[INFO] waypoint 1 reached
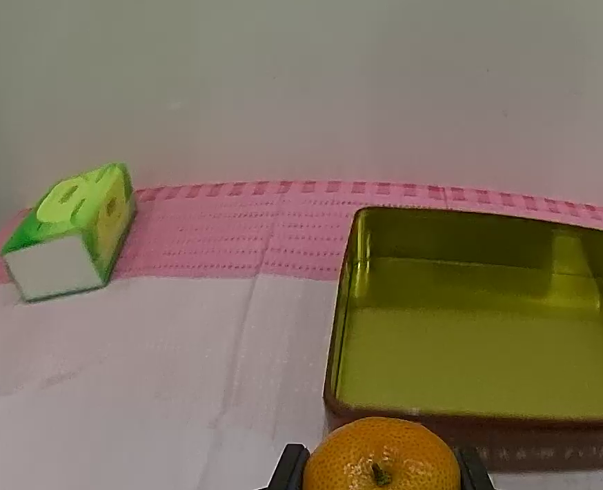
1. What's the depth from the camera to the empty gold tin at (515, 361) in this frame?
The camera is 23.4 cm from the empty gold tin at (515, 361).
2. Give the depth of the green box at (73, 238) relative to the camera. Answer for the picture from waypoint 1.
I'd estimate 31.5 cm.
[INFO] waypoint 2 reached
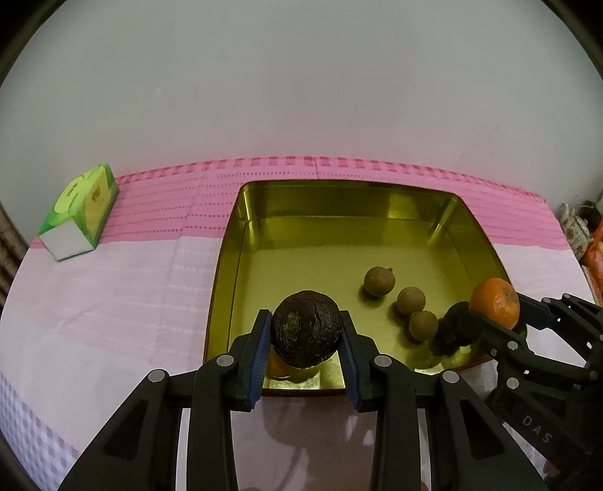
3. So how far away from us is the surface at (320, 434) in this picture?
12.0 cm.
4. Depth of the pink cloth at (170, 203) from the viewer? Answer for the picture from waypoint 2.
I'd say 26.1 cm.
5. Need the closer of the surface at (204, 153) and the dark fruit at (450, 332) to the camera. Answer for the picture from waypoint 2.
The dark fruit at (450, 332) sits closer.
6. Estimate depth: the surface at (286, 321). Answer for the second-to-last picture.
Maybe 28.3 cm.
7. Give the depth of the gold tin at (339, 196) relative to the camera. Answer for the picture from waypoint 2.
It's roughly 22.3 cm from the lens.
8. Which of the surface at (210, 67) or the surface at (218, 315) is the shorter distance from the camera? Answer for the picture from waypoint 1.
I'd say the surface at (218, 315).
